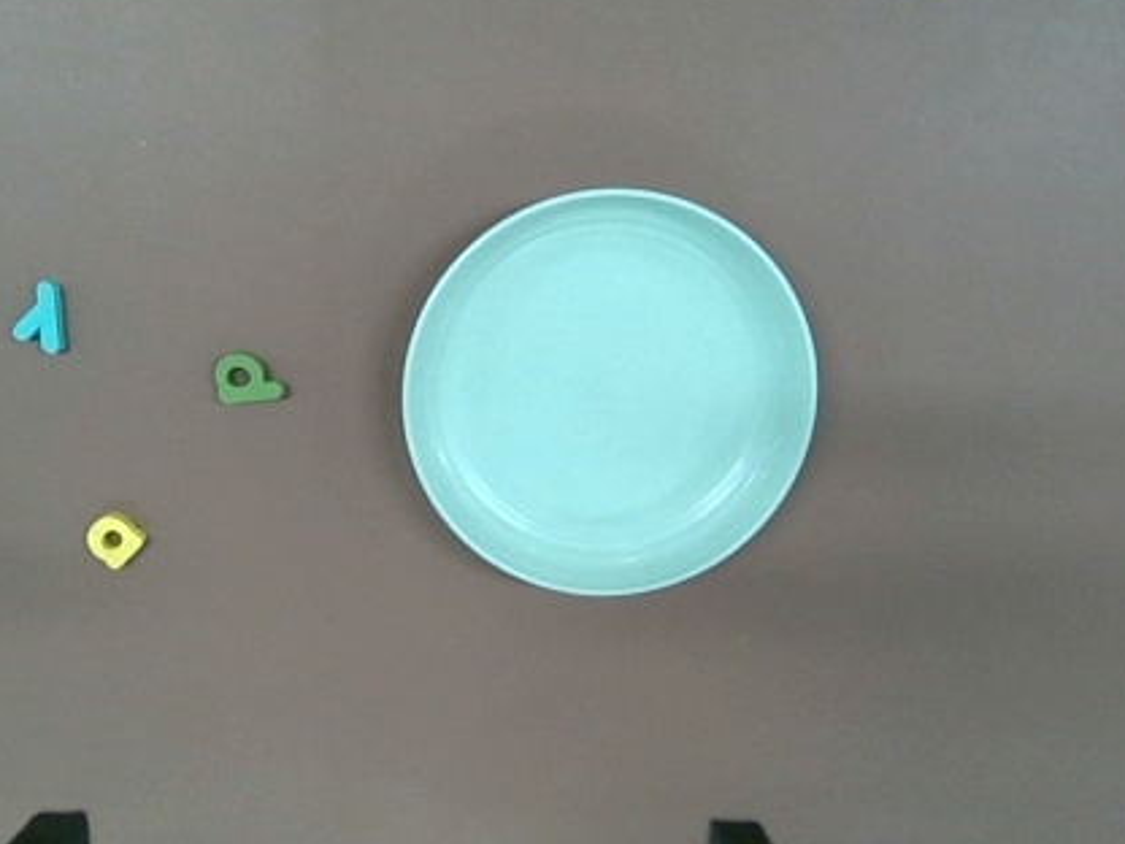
For a 3.2 inches opening, is the blue plate narrow enough?
1. Yes
2. No
2
What's the distance from my viewpoint to the blue plate?
1. 5.5 inches
2. 8.6 inches
3. 13.2 inches
4. 20.5 inches
4
